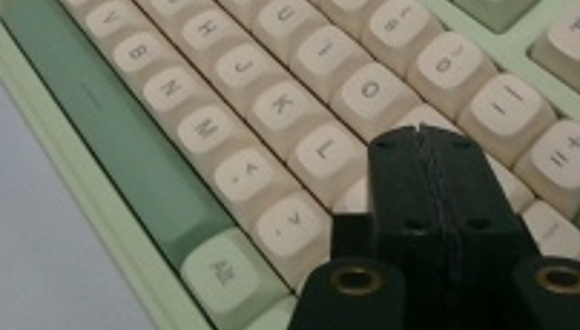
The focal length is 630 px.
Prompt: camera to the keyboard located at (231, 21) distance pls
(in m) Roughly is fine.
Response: The depth is 0.19m.

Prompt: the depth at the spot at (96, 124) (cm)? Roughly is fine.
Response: It's 18cm away.

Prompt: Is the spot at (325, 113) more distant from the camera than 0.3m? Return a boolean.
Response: False

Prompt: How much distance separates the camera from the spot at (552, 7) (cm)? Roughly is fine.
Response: Somewhere near 16cm.

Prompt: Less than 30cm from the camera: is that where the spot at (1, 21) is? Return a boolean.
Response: True

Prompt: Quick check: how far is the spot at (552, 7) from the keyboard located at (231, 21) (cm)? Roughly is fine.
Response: Roughly 9cm in a straight line.

